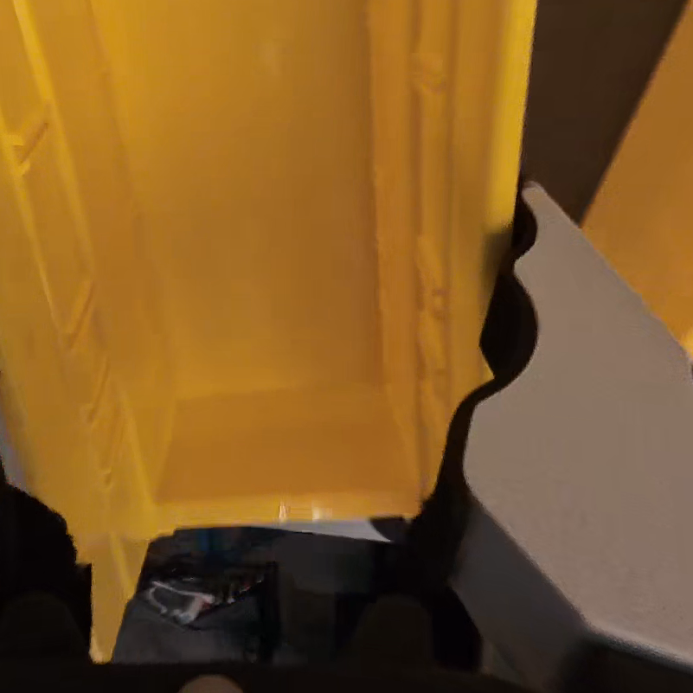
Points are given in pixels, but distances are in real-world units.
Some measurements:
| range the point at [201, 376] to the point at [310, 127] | 4.1 inches |
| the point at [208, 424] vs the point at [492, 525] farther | The point at [208, 424] |
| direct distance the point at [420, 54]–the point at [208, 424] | 6.1 inches |
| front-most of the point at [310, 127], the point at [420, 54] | The point at [420, 54] |
